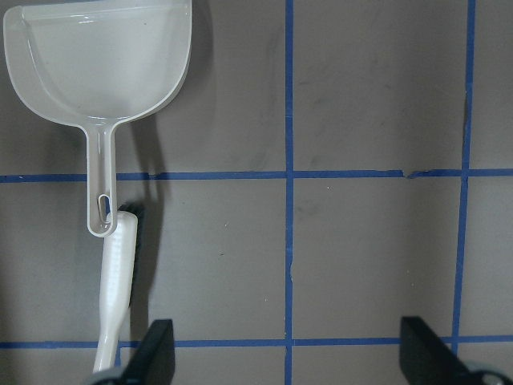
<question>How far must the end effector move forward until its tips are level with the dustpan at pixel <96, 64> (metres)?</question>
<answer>0.337 m</answer>
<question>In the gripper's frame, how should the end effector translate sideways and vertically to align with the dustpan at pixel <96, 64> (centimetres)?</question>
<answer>Left: 22.3 cm; up: 19.0 cm</answer>
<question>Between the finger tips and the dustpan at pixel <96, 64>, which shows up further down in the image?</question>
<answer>The finger tips</answer>
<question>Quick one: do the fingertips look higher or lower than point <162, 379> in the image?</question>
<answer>Higher</answer>
